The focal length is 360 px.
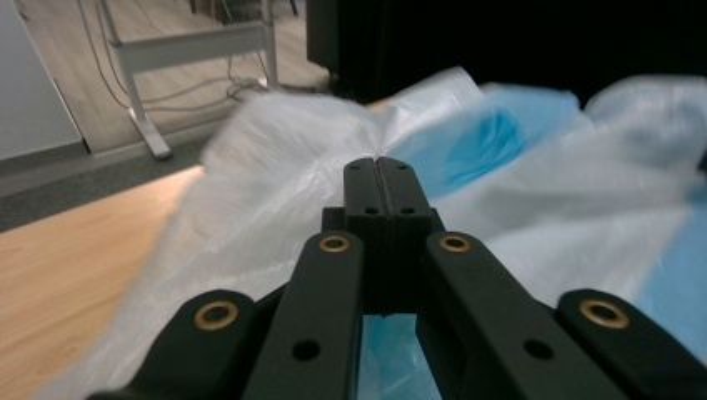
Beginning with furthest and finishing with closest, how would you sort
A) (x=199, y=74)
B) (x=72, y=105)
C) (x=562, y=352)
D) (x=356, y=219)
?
(x=199, y=74) > (x=72, y=105) > (x=356, y=219) > (x=562, y=352)

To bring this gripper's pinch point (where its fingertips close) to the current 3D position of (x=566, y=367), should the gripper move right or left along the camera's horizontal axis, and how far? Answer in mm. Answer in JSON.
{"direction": "right", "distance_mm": 24}

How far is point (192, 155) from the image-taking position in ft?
5.366

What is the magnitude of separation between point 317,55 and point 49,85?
1286 mm

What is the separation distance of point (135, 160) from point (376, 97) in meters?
1.142

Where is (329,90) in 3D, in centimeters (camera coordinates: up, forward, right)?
(67.3, 223.1, -14.8)

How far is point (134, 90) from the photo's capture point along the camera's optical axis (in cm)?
165.9

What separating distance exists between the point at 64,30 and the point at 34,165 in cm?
194.4

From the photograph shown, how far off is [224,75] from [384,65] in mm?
1185

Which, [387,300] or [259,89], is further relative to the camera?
[259,89]

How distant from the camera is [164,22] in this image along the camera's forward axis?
10.103 feet

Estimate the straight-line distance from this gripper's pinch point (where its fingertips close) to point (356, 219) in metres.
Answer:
0.028

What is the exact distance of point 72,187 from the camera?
1.420 metres

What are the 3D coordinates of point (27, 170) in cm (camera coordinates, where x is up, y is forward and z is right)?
(11.8, 145.1, -131.7)

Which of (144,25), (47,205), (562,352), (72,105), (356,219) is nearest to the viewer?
(562,352)

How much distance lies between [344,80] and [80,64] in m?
1.732

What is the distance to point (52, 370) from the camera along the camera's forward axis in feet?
0.983

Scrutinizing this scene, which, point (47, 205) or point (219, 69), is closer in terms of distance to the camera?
point (47, 205)

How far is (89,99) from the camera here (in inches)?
76.81

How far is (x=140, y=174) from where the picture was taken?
151.4 cm

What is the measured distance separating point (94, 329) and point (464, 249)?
0.380 m

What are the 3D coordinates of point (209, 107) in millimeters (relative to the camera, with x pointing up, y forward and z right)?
(510, 1988, -794)

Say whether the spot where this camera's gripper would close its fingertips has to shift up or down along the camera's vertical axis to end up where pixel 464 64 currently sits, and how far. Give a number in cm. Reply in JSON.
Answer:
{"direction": "up", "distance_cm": 55.0}

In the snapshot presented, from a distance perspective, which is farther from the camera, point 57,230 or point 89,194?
point 89,194

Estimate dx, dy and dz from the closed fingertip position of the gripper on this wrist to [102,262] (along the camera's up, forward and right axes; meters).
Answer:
(-0.072, 0.279, -0.275)

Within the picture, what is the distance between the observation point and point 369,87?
1.875 m

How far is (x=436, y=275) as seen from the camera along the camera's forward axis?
70 mm
